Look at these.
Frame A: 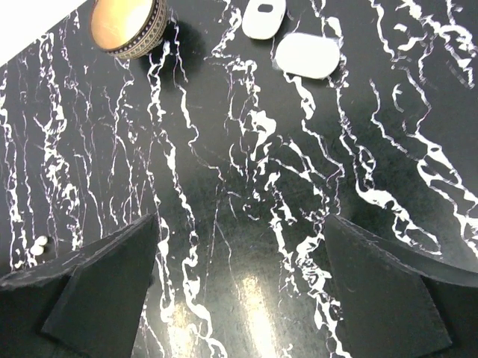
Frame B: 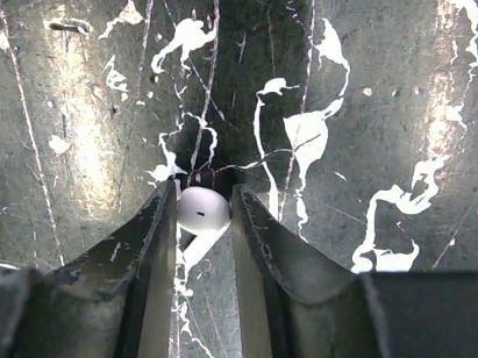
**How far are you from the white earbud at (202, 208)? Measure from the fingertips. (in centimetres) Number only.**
0.5

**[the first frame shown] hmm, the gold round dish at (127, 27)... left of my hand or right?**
left

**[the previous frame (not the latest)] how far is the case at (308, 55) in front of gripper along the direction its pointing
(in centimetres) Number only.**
21.0

